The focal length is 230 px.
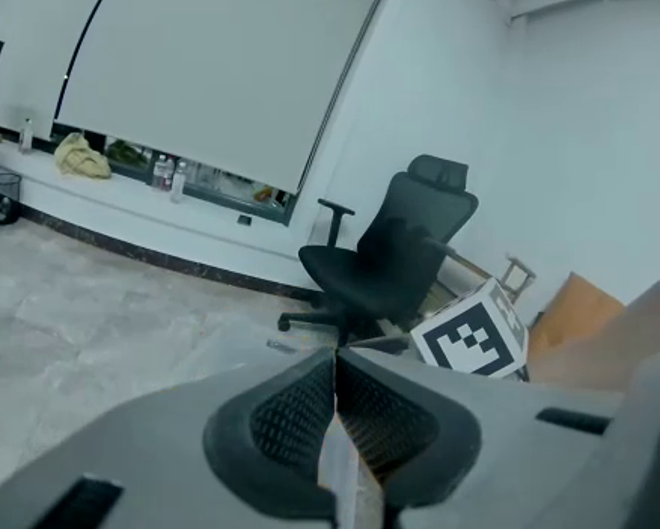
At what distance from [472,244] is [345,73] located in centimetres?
131.7

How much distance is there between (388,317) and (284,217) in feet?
3.17

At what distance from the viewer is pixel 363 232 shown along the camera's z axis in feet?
4.45

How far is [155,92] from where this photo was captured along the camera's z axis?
0.86 m

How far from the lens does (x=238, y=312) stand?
3.642ft

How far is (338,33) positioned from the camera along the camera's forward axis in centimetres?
95.3

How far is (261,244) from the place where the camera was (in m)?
1.22

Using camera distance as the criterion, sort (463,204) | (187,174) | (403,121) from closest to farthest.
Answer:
1. (463,204)
2. (403,121)
3. (187,174)

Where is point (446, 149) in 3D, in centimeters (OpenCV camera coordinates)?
(74.5, -71.2, 124.1)

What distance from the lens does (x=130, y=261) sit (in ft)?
3.40

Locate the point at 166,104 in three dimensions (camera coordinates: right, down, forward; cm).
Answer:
(-90.7, -85.4, 91.0)

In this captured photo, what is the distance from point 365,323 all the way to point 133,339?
1.11 m

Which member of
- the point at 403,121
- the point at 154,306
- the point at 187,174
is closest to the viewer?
the point at 154,306

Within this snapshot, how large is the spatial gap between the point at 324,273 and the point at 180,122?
1142 mm

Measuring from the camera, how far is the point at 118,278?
89.4cm

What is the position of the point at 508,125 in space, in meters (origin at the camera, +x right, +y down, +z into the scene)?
(1.190, -0.885, 1.111)

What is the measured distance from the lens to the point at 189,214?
1.06 meters

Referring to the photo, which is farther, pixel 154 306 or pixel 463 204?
pixel 463 204

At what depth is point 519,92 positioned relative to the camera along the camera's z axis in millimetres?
1013

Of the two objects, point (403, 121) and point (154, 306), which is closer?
point (154, 306)

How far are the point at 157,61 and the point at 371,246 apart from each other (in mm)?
1621

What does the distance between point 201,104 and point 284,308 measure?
124.5 centimetres

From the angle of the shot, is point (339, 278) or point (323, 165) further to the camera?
point (323, 165)
